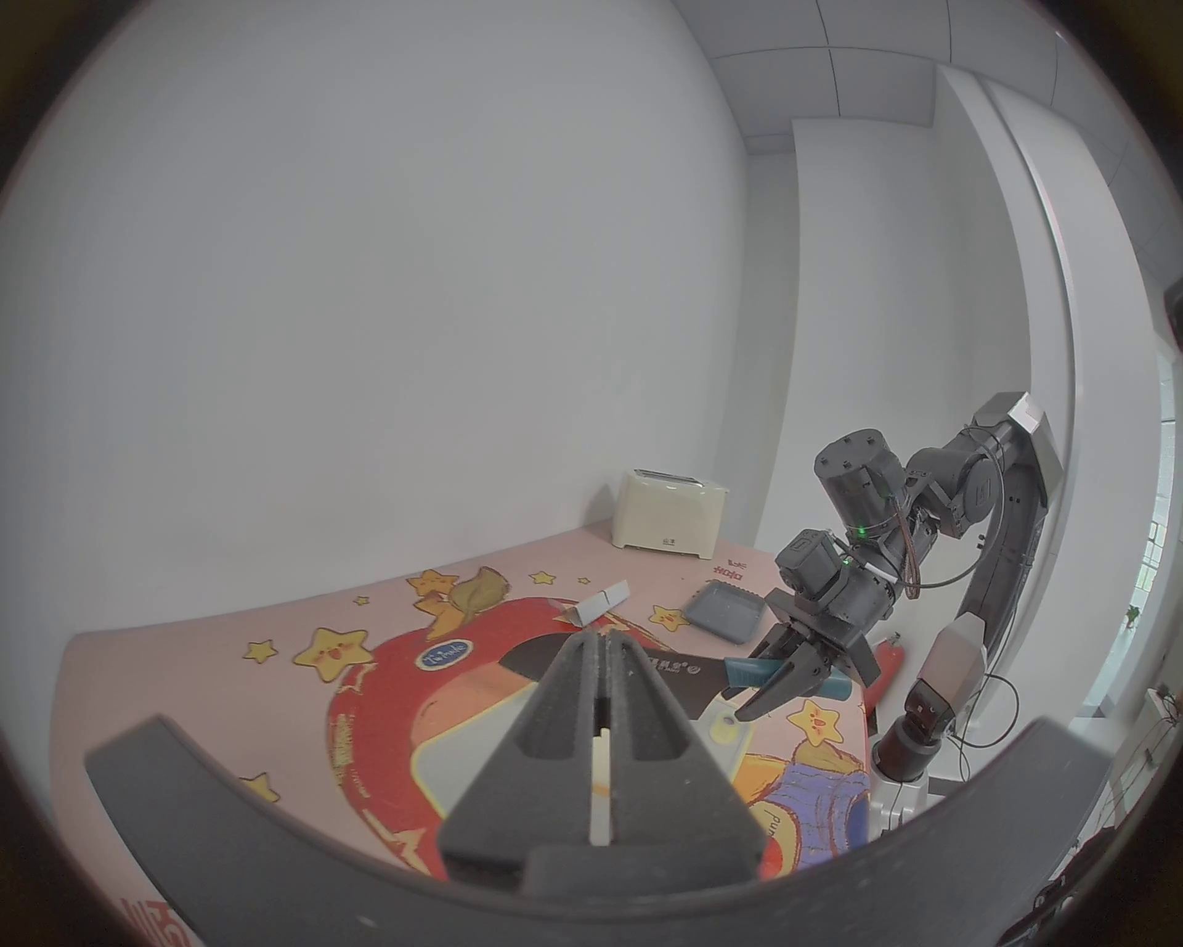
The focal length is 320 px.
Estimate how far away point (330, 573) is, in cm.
32.4
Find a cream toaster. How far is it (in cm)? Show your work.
Pixel: (663, 511)
Endpoints: (616, 505), (720, 523)
Size in pixels = sqrt((720 - 616)^2 + (523 - 505)^2) = 106 px
True size: about 22.9 cm
Depth = focal length * true size / size in pixels = 320 * 22.9 / 106 = 69.1 cm
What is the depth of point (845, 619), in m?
0.16
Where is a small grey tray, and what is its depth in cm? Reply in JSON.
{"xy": [724, 610], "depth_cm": 45.9}
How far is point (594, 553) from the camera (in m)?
0.62
